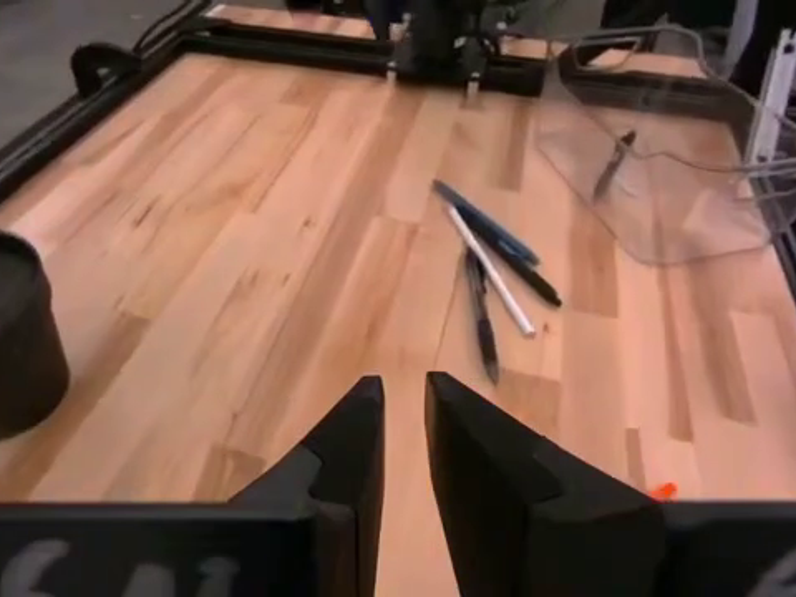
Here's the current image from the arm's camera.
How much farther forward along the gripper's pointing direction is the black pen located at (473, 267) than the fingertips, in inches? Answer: 13.8 in
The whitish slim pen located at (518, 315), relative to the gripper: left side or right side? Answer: Right
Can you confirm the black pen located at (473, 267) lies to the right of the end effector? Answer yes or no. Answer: Yes
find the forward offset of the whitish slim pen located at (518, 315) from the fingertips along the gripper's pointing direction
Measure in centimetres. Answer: 30.2 cm
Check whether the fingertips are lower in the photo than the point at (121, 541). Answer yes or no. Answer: No
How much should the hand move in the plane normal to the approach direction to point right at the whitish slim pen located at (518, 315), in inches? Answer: Right 4.8 in, down 3.9 in
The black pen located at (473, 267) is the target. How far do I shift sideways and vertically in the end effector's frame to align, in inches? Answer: Right 3.7 in, down 2.9 in
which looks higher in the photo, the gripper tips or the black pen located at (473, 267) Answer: The black pen located at (473, 267)
